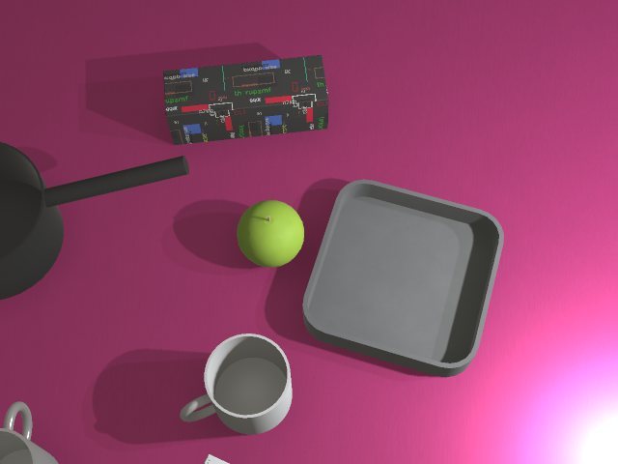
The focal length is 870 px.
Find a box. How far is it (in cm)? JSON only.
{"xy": [246, 100], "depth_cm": 106.8}
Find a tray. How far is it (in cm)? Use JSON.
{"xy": [404, 277], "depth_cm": 104.1}
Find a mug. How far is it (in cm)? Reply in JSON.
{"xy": [14, 444], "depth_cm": 93.0}
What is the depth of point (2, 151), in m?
1.03
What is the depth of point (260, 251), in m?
1.00
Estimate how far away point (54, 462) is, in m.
0.94
